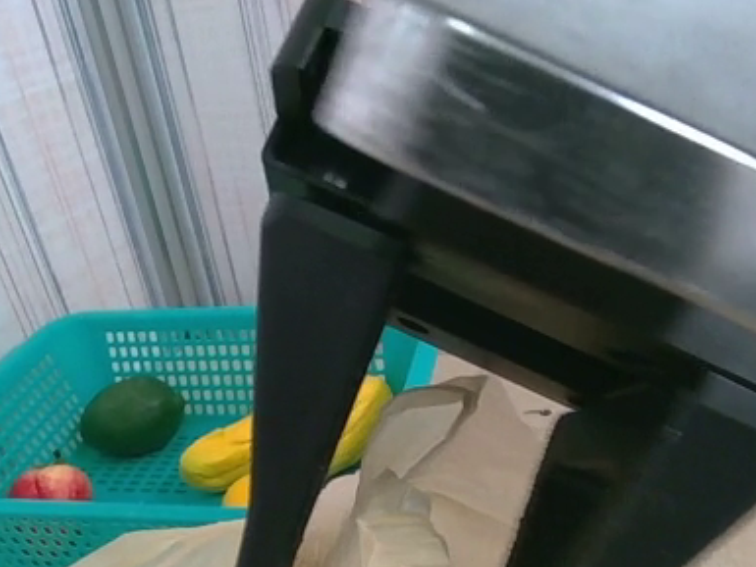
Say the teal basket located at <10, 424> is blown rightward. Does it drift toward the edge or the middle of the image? the middle
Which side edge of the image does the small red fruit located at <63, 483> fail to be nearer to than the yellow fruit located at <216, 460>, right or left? right
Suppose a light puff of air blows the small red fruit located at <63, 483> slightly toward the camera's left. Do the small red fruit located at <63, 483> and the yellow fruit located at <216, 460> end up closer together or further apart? further apart
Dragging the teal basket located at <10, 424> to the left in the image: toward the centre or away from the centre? away from the centre
